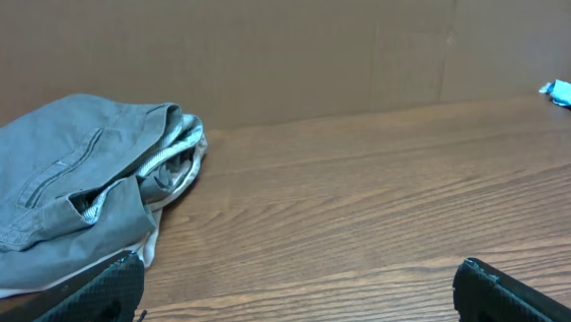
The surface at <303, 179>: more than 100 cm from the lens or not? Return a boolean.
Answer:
false
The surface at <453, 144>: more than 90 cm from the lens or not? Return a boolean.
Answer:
false
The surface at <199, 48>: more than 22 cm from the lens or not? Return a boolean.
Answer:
true
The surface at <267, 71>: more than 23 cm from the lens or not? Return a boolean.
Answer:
true
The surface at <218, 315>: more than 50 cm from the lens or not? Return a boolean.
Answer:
false
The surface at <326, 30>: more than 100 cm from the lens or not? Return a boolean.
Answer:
false
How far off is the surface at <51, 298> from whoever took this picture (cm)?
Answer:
7
